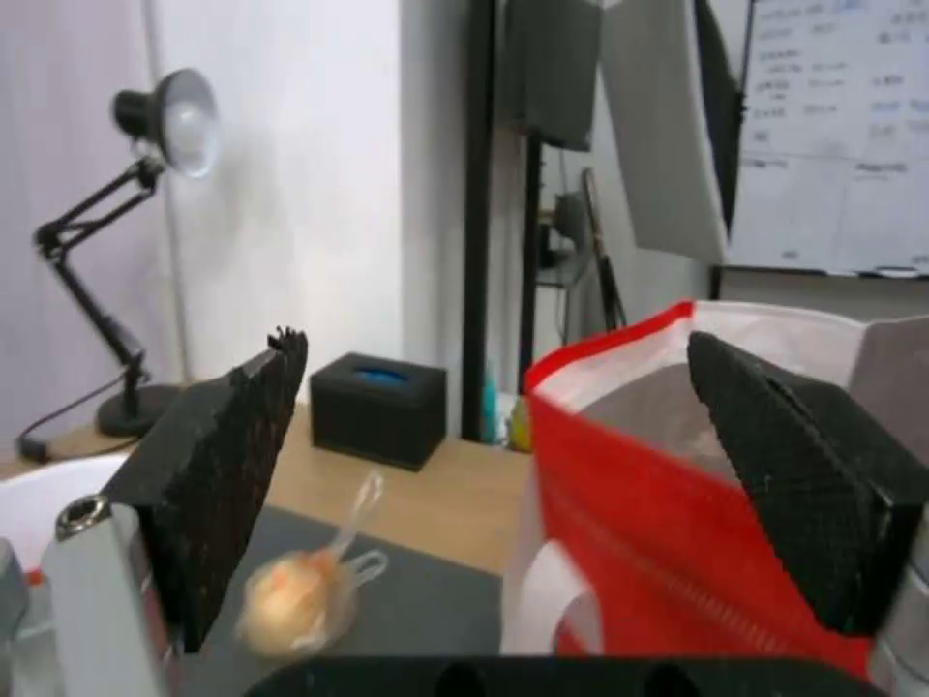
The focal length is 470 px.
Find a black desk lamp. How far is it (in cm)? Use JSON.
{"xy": [165, 115], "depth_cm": 69.5}
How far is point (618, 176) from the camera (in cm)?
264.5
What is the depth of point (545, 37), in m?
0.909
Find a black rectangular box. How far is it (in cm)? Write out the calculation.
Pixel: (382, 408)
Opposite edges: (310, 399), (446, 423)
Apparent size = √((446 − 310)² + (423 − 399)²) = 138 px
Actual size ≈ 22.8 cm
Distance = focal length × actual size / apparent size = 470 × 22.8 / 138 = 77.7 cm
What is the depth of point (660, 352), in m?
0.289
